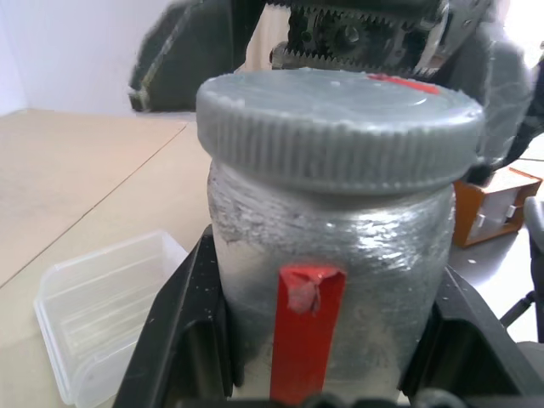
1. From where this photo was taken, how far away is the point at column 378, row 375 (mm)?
Close to 62 mm.
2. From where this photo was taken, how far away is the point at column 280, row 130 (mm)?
Close to 51 mm.
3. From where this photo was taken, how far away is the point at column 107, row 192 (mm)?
Close to 448 mm.
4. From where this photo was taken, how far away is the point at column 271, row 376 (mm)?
Close to 62 mm.
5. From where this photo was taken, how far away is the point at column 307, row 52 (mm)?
Close to 113 mm.
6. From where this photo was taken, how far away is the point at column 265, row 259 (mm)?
Close to 55 mm.
